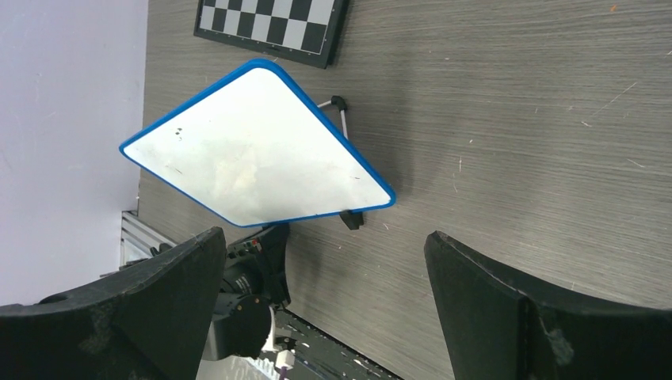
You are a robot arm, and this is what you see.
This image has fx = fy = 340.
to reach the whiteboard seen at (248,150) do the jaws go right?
No.
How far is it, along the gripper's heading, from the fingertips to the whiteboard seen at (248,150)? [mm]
183
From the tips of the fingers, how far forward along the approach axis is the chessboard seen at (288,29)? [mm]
387
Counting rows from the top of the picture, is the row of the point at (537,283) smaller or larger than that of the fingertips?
Larger.
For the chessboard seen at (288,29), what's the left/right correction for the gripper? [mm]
left 55
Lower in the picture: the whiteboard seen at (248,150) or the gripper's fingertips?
The gripper's fingertips.
